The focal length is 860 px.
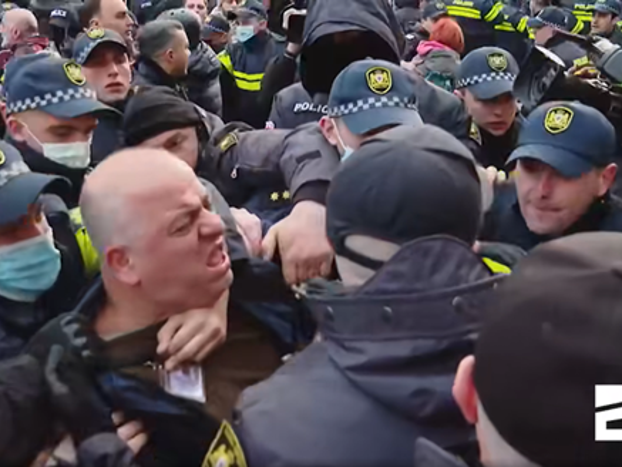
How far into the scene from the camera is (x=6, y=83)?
11.1 feet

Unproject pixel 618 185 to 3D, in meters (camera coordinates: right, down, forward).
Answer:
(1.23, -0.19, 3.48)

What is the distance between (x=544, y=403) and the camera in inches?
44.2

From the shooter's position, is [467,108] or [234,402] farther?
[467,108]

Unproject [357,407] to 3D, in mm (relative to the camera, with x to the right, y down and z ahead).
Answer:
(86, 319, 1578)

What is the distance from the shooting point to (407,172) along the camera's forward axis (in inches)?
67.2

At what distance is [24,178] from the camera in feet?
7.79

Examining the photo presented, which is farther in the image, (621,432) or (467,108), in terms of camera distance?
(467,108)

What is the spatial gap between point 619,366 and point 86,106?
259cm

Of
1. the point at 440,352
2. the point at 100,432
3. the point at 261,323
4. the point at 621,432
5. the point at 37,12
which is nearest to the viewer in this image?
the point at 621,432

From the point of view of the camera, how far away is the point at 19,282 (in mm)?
2359

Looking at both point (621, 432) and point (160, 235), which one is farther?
point (160, 235)

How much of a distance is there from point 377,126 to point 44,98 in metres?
1.28

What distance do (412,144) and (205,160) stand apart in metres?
1.84

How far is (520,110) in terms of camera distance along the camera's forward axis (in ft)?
14.5

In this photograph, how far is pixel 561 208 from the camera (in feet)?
9.75

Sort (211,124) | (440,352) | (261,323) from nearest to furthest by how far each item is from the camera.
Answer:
(440,352) < (261,323) < (211,124)

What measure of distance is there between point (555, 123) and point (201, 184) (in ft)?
4.66

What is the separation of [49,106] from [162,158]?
1385 millimetres

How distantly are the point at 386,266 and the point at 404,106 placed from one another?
1.55m

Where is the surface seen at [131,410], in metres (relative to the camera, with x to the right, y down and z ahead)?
(-0.41, 0.41, 1.96)

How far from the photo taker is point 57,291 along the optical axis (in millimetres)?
2498

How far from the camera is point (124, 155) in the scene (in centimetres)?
207
